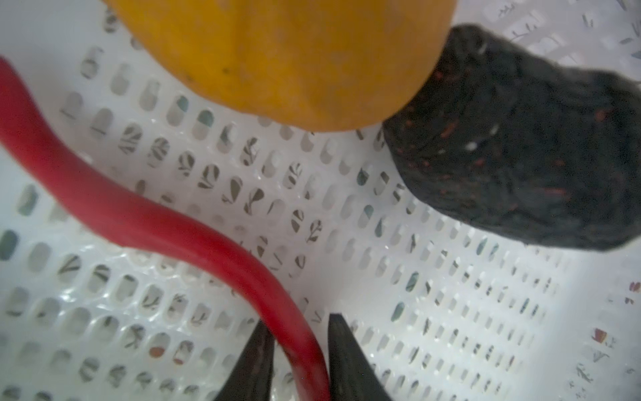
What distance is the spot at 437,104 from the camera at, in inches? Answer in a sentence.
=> The camera is separated from the spot at 437,104 by 2.4 in.
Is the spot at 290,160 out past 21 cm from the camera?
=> nope
